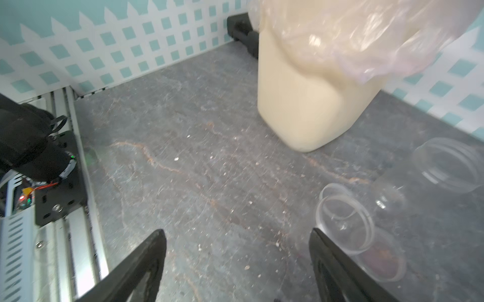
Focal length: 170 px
Looking through the camera, the lid at [382, 260] is about ten inches away.
For alignment with the lid at [382, 260], the direction of travel is right.
